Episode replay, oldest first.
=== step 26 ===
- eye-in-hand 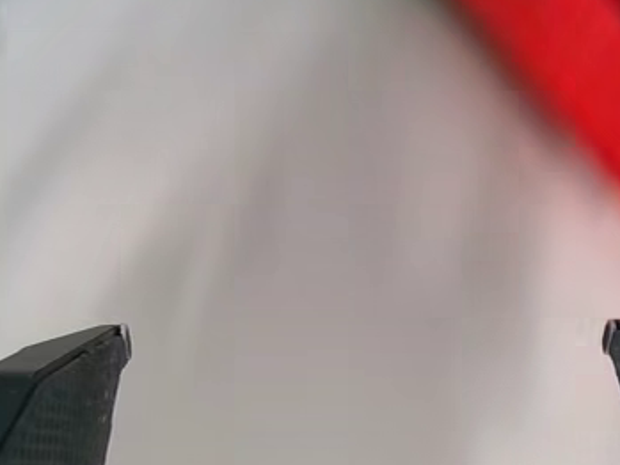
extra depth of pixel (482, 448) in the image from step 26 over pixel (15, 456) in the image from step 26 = 8.8 cm
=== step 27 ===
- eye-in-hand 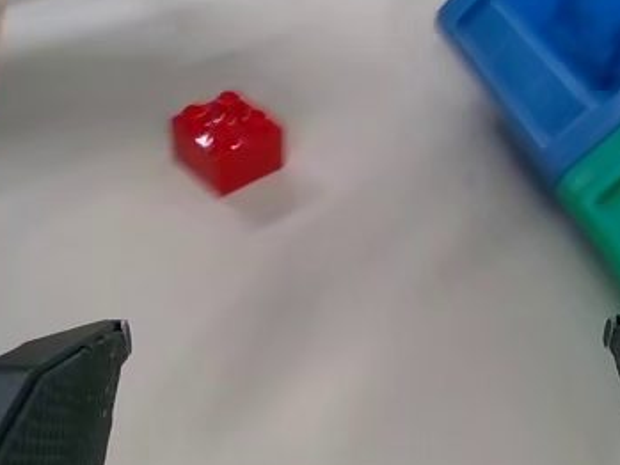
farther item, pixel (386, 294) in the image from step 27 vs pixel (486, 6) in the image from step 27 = Pixel (486, 6) in the image from step 27
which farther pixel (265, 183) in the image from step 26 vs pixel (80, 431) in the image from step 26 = Pixel (265, 183) in the image from step 26
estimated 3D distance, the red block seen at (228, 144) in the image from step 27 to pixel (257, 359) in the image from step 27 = 8.8 cm
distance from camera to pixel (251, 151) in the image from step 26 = 20.4 cm
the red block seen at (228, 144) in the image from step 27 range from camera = 26.1 cm
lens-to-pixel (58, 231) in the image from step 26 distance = 18.6 cm
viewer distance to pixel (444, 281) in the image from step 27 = 23.4 cm
